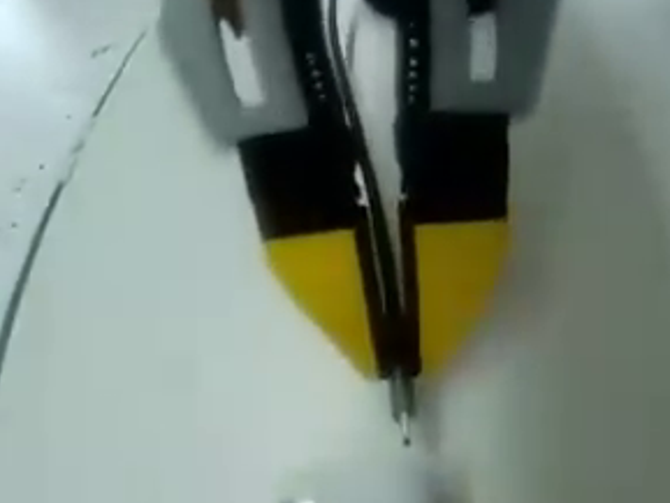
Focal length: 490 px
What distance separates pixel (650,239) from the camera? 14.2 centimetres
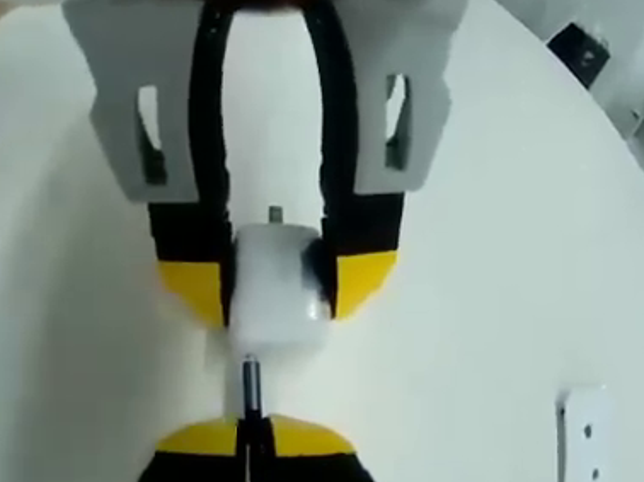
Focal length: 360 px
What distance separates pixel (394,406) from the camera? 14.7 centimetres
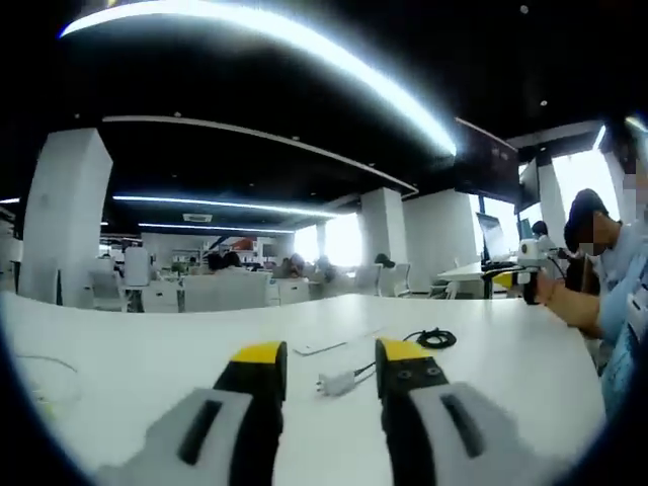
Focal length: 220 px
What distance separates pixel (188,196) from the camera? 391.6 centimetres
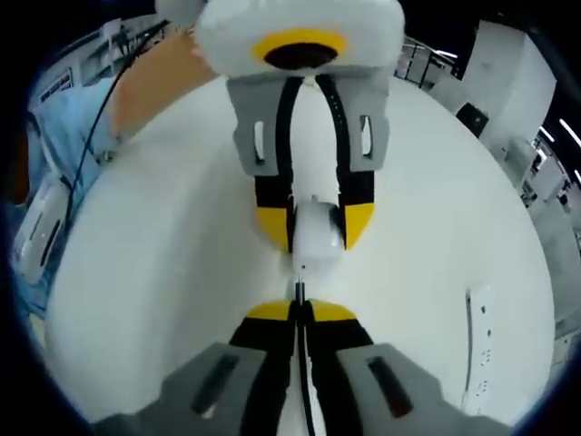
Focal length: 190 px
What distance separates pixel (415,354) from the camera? 10.9 centimetres
